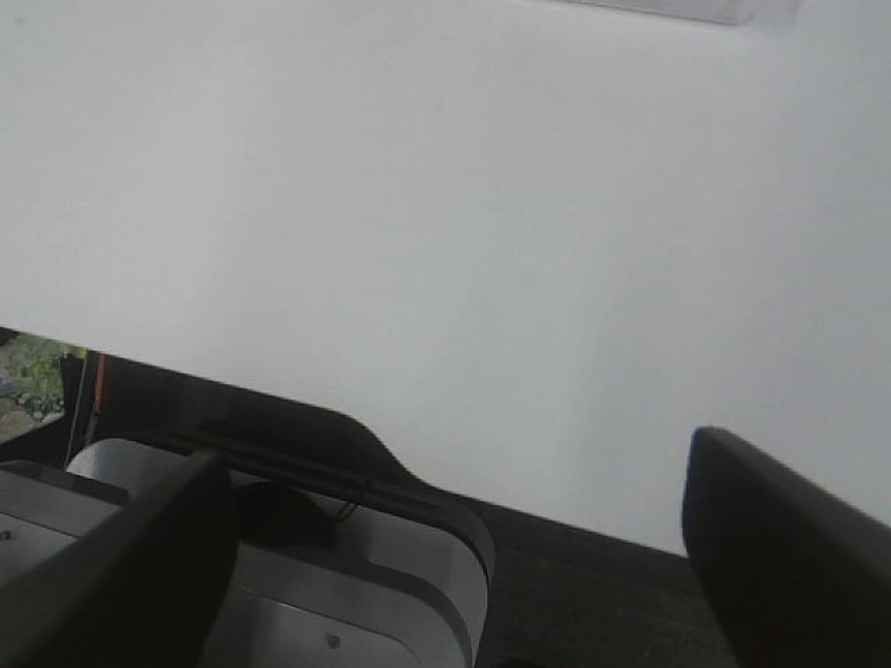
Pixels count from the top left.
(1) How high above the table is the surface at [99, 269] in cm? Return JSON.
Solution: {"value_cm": 0.0}
